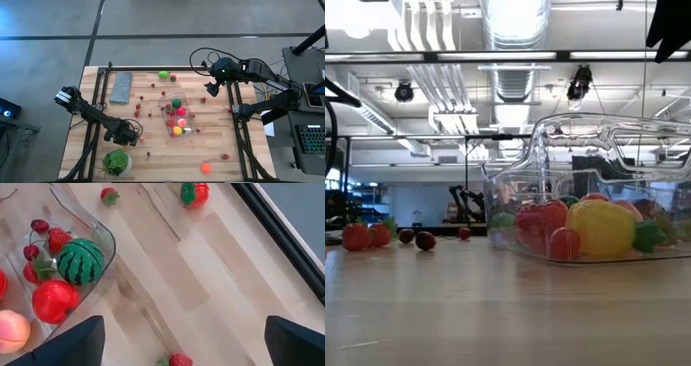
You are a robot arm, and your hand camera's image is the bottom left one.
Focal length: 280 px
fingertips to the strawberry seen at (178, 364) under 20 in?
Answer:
Yes
